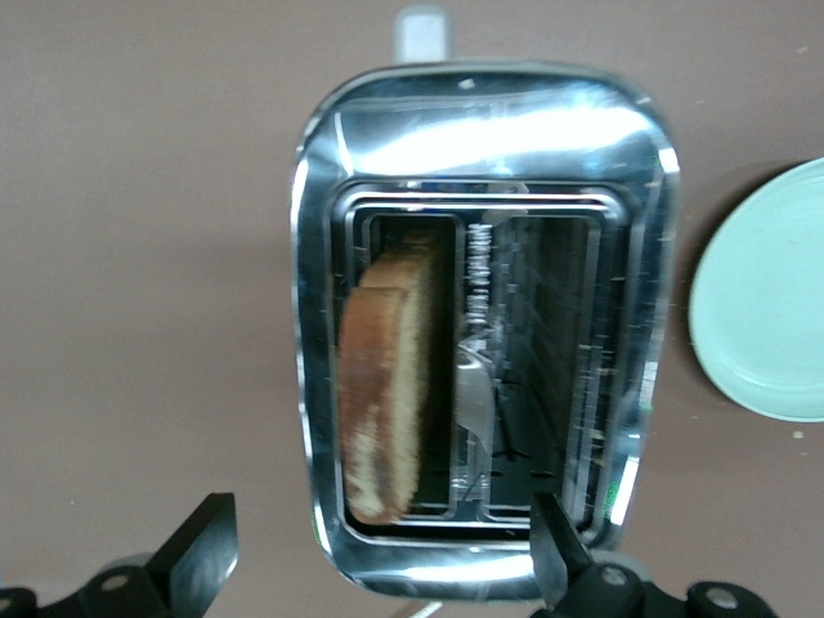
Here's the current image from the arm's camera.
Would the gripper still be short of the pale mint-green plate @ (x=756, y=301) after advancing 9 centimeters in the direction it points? yes
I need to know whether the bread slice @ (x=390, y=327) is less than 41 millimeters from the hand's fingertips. no
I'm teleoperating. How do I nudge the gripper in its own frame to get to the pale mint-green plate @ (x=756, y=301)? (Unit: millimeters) right 265 millimeters, then up 53 millimeters, then forward 212 millimeters
